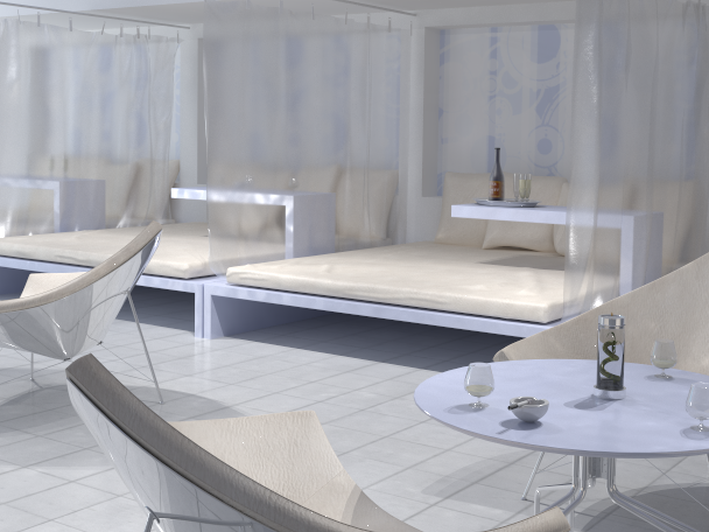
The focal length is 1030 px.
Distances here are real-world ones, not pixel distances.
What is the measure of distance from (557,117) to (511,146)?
400mm

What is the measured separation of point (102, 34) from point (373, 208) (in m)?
2.55

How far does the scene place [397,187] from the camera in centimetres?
713

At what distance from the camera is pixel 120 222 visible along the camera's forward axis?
812cm

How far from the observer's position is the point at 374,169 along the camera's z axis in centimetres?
693

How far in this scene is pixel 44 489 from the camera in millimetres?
3363

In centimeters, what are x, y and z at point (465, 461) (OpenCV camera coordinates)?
(39, 68, 362)

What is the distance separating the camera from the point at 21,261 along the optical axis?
668 centimetres

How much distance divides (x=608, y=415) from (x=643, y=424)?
0.28 feet

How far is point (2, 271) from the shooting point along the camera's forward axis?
23.8ft

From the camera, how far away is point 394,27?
23.7ft

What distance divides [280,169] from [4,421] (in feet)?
8.31

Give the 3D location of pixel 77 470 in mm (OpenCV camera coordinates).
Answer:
(-910, 673, 3543)

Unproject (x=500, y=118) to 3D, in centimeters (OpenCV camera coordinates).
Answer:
(100, -101, 701)

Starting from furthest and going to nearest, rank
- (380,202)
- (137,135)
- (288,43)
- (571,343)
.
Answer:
(137,135) > (380,202) > (288,43) > (571,343)

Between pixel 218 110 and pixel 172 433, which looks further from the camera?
pixel 218 110

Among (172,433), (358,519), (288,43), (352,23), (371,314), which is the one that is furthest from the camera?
(352,23)

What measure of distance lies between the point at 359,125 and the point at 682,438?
492cm

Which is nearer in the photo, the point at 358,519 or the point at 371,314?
the point at 358,519

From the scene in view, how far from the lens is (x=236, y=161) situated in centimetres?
586

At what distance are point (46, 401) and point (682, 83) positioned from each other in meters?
3.44

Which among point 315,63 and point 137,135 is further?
point 137,135

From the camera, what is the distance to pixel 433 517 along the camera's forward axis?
10.2 ft
